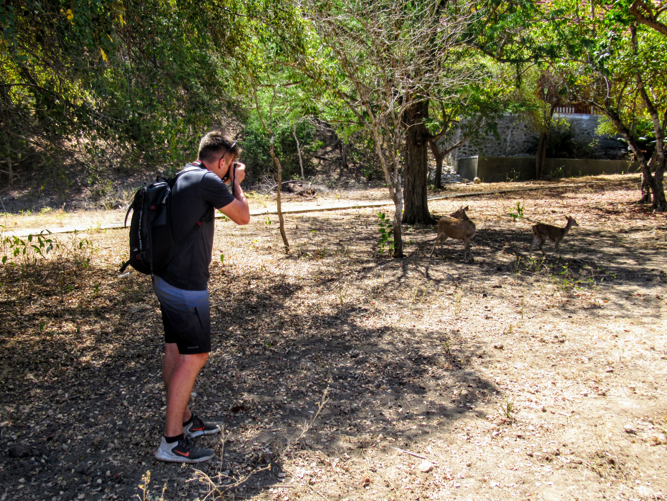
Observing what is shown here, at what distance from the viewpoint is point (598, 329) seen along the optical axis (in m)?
4.98

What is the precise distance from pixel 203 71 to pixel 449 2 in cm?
536

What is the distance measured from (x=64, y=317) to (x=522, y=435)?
4969 mm

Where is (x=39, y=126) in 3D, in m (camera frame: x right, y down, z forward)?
(-3.56, -1.50, 5.51)

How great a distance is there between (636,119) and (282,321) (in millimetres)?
13543

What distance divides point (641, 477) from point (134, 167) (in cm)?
636

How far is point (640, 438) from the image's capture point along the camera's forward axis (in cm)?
313

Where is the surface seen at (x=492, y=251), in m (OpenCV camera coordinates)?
(3.00, 0.02, 8.63)

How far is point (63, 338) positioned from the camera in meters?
4.74

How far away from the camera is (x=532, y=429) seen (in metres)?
3.25

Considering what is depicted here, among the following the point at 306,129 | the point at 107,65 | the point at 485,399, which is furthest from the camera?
the point at 306,129

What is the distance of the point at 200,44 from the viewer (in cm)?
601

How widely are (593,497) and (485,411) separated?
0.96 m

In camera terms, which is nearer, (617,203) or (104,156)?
(104,156)

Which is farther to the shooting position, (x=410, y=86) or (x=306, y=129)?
(x=306, y=129)

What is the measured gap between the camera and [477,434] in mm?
3201

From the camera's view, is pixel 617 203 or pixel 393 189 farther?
pixel 617 203

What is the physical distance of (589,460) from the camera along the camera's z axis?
2.91 m

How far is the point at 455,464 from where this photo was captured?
2.90 metres

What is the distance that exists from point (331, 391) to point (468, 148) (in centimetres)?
2175

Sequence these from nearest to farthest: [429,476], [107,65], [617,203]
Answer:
1. [429,476]
2. [107,65]
3. [617,203]

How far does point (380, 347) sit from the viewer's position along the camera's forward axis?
459cm

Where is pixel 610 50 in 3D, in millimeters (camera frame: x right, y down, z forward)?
(5218, -3748, 8616)
